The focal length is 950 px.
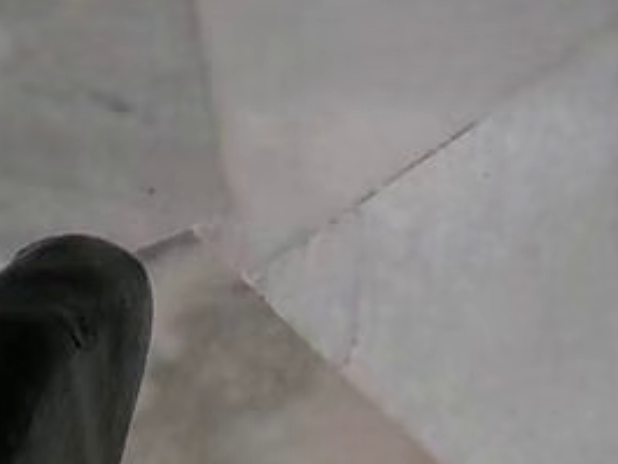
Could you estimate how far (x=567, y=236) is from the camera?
2.065 ft

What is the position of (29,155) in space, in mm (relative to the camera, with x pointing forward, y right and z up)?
(784, -230, 64)

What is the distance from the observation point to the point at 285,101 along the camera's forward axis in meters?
0.69

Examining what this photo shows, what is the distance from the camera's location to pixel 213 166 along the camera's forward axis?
0.72 metres

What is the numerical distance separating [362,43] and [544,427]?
302 mm

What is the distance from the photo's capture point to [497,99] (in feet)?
2.09

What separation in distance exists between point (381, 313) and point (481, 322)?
7.4 cm

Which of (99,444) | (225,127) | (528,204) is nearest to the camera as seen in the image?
(99,444)

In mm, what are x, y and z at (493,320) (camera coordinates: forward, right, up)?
(653, 130, -62)

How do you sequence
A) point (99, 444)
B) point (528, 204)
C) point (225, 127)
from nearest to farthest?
point (99, 444) < point (528, 204) < point (225, 127)

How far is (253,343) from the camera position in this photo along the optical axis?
72.1 centimetres

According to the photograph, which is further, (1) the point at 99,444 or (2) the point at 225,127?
(2) the point at 225,127

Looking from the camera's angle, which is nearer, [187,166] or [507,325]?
[507,325]

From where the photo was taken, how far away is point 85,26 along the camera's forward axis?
2.463 ft

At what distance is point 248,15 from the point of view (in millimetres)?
697

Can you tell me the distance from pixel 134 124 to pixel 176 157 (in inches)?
1.76

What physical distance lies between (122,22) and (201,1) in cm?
7.1

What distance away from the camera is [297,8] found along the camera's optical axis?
68.3cm

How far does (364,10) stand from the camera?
0.67 m

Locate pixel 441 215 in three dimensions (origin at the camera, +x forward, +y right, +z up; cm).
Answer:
(65.9, 9.5, 1.2)

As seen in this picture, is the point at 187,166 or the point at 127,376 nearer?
the point at 127,376

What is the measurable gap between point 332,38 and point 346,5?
2.5 cm
